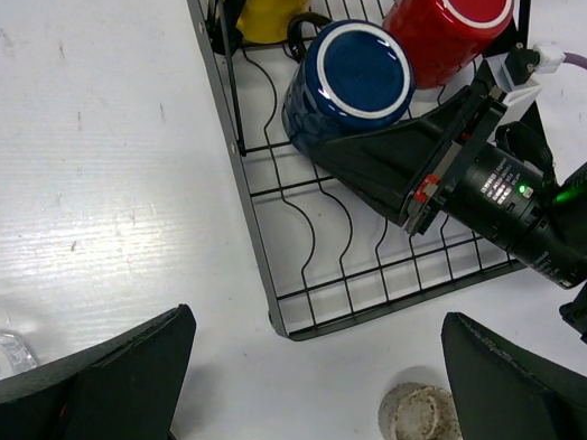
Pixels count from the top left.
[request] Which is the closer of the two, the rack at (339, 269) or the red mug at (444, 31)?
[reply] red mug
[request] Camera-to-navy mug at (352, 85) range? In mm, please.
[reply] 308
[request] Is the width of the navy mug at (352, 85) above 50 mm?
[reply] yes
